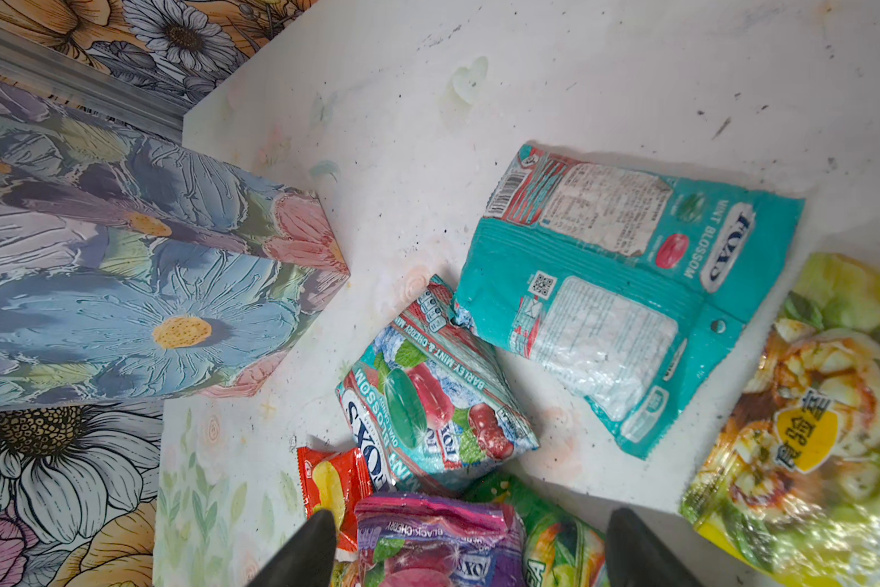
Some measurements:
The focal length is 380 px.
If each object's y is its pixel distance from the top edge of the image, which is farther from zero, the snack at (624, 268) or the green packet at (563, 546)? The green packet
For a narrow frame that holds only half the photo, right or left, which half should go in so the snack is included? Right
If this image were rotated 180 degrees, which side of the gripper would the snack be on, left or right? Left
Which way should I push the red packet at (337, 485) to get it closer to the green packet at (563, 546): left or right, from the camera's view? Right
